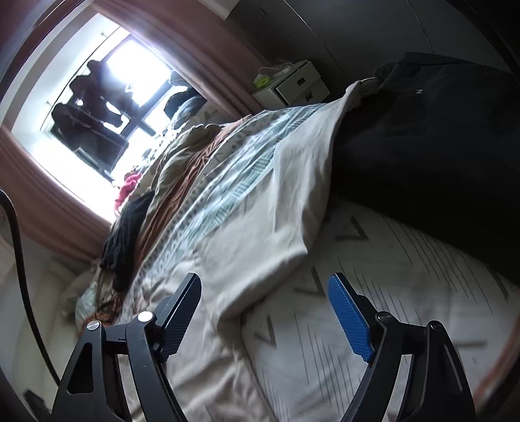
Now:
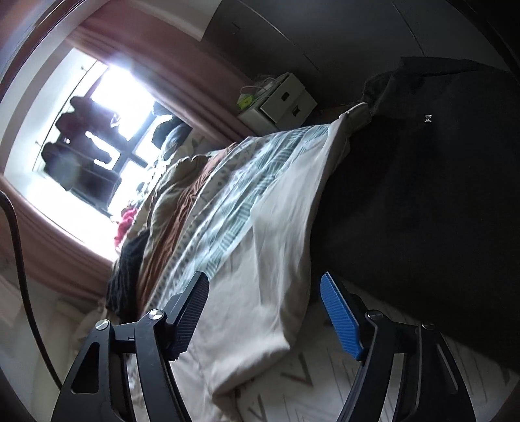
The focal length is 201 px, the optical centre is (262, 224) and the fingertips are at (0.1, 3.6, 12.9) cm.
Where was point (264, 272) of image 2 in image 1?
[284, 195]
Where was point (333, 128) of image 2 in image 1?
[348, 90]
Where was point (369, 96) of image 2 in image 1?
[378, 77]
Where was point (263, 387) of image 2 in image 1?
[273, 306]
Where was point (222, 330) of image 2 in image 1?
[231, 263]
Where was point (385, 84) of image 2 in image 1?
[391, 70]
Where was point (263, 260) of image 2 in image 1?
[285, 183]
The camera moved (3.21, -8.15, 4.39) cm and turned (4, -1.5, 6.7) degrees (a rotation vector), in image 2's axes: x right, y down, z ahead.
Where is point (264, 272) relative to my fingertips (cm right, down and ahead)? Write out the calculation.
In image 1: (284, 195)
Lens distortion: small
With the camera's turn undone = (284, 195) rotated by (-4, 1.5, -6.7) degrees = (286, 206)
Parallax in y = 206 - 272 = -66 px
Pixels from centre = 206 - 224 = -18 px
Depth = (focal length * move down - pixels from centre * move ahead) / parallax = (201 * (-8.15) - (-18) * 4.39) / (-66) = (-1638.15 - (-79.02)) / (-66) = -1559.13 / (-66) = 23.6 cm
Right of the camera ≈ 0.2 cm
Down from the camera ≈ 5.8 cm
From the fingertips = (right, down, depth) - fingertips = (0.2, 5.8, 23.6) - (0.1, 3.6, 12.9) = (0.1, 2.2, 10.7) cm
Is that point where the fingertips would close? no
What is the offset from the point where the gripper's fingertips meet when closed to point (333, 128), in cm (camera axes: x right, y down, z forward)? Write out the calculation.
In image 1: (348, 90)
Lens distortion: too large to triangulate
Depth by eye ≈ 15.8 cm
Right of the camera ≈ 6.4 cm
Down from the camera ≈ -8.6 cm
From the fingertips = (right, down, depth) - fingertips = (6.4, -8.6, 15.8) - (0.1, 3.6, 12.9) = (6.3, -12.2, 2.9) cm
Is that point where the fingertips would close? no
